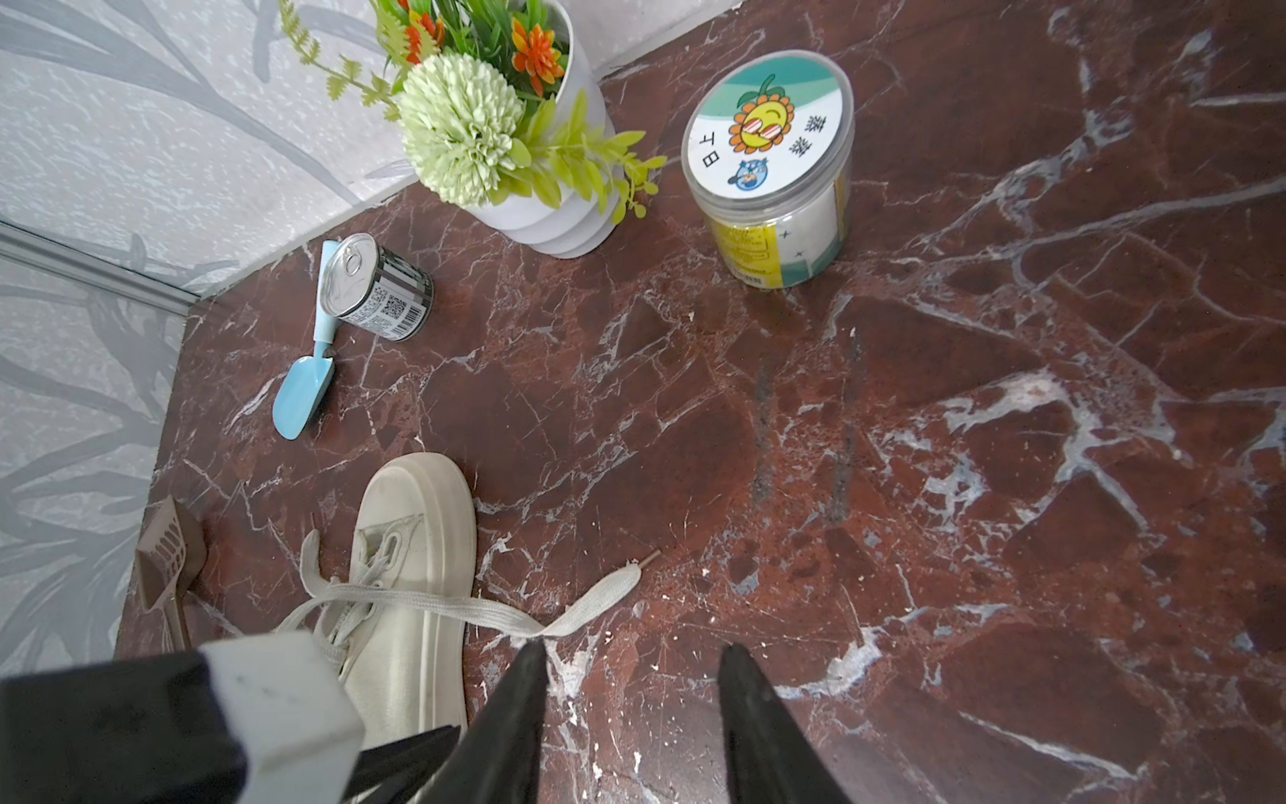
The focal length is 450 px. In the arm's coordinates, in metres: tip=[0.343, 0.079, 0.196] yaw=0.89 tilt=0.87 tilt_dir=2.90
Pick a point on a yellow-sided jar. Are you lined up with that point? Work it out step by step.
Yellow-sided jar: pixel (771, 236)
Going straight down, the gripper lands at: (771, 593)
Error right in the picture: about 0.027 m
Error up in the picture: about 0.172 m
Picture right, in the arm's axes = (cos(yaw), sin(yaw)) = (cos(0.89), sin(0.89)) = (0.629, 0.777)
Picture up, in the arm's axes = (-sin(yaw), cos(yaw)) = (-0.777, 0.629)
Move = error right * picture right + error up * picture up = 0.027 * (0.629, 0.777) + 0.172 * (-0.777, 0.629) = (-0.117, 0.129) m
New position = tip + move = (0.343, 0.079) + (-0.117, 0.129) = (0.226, 0.208) m
Length of the move = sqrt((-0.117)^2 + 0.129^2) = 0.174 m
Lined up (within 0.02 m)? 0.174 >= 0.02, so no
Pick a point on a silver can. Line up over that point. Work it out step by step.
Silver can: pixel (383, 293)
Going straight down, the gripper lands at: (771, 593)
Error right in the picture: about -0.299 m
Error up in the picture: about 0.228 m
Picture right, in the arm's axes = (cos(yaw), sin(yaw)) = (cos(0.89), sin(0.89)) = (0.629, 0.777)
Picture up, in the arm's axes = (-sin(yaw), cos(yaw)) = (-0.777, 0.629)
Move = error right * picture right + error up * picture up = -0.299 * (0.629, 0.777) + 0.228 * (-0.777, 0.629) = (-0.365, -0.089) m
New position = tip + move = (0.343, 0.079) + (-0.365, -0.089) = (-0.022, -0.010) m
Length of the move = sqrt((-0.365)^2 + (-0.089)^2) = 0.376 m
Lined up before the move (within 0.02 m)? 0.376 >= 0.02, so no
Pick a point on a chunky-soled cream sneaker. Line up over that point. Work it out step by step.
Chunky-soled cream sneaker: pixel (416, 514)
Going straight down, the gripper lands at: (771, 593)
Error right in the picture: about -0.233 m
Error up in the picture: about 0.048 m
Picture right, in the arm's axes = (cos(yaw), sin(yaw)) = (cos(0.89), sin(0.89)) = (0.629, 0.777)
Picture up, in the arm's axes = (-sin(yaw), cos(yaw)) = (-0.777, 0.629)
Move = error right * picture right + error up * picture up = -0.233 * (0.629, 0.777) + 0.048 * (-0.777, 0.629) = (-0.184, -0.151) m
New position = tip + move = (0.343, 0.079) + (-0.184, -0.151) = (0.159, -0.072) m
Length of the move = sqrt((-0.184)^2 + (-0.151)^2) = 0.238 m
Lined up before the move (within 0.02 m)? 0.238 >= 0.02, so no
